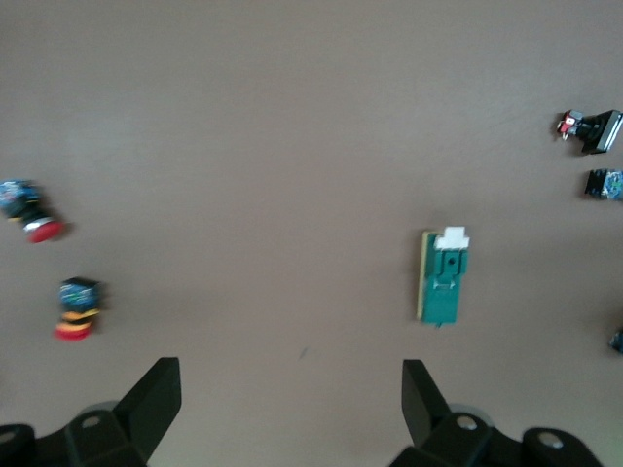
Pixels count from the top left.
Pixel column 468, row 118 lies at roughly 482mm from the camera.
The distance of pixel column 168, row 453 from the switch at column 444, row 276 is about 464mm.
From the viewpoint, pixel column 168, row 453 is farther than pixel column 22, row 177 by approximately 76mm.
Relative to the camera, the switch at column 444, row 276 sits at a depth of 469mm.
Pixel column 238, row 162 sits 477mm from the camera.
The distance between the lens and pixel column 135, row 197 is 479mm.
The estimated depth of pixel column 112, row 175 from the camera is 472mm.
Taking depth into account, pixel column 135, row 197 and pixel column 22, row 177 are 140mm apart.
